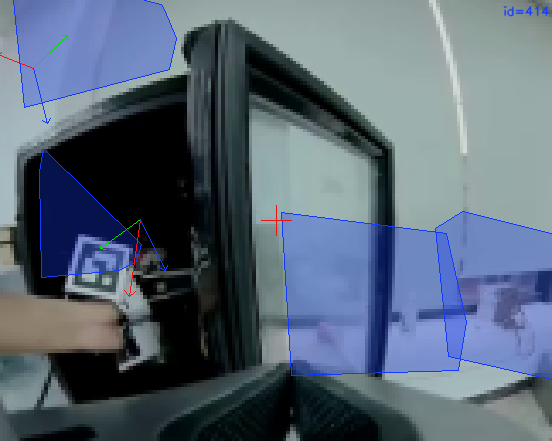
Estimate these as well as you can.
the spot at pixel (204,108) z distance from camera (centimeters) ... 13.2
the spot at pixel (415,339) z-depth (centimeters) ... 68.5
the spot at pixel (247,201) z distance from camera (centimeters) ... 14.2
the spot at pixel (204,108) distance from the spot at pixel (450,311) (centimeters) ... 114.4
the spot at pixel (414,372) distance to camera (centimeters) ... 53.2
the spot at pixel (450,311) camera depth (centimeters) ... 77.0
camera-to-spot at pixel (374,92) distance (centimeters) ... 76.3
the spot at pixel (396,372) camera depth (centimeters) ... 54.7
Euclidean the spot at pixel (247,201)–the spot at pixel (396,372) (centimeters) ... 75.0
